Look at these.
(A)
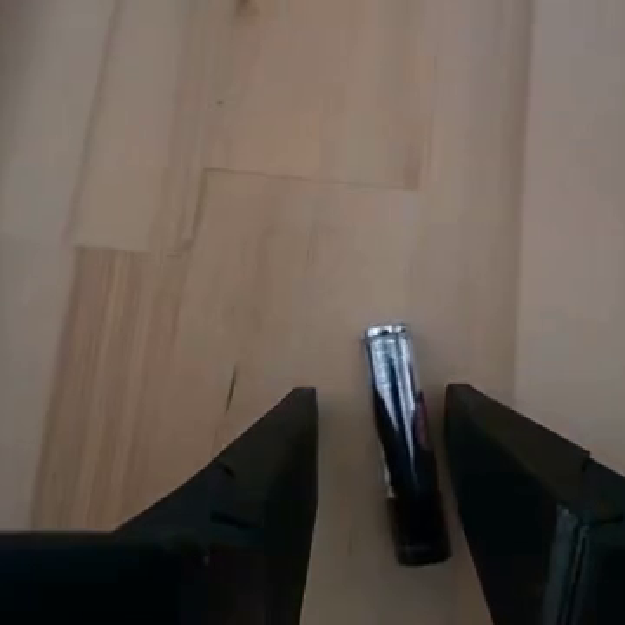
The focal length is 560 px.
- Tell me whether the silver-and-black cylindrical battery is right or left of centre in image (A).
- right
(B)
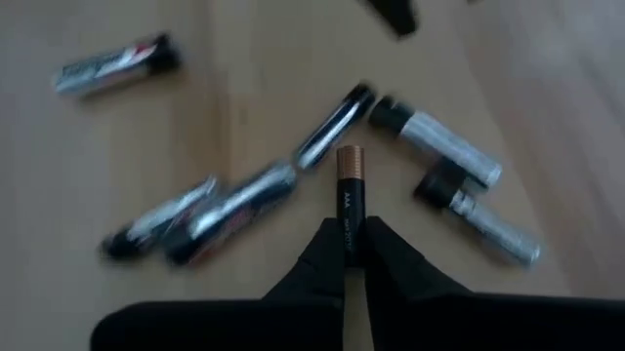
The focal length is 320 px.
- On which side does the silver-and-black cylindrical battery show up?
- left
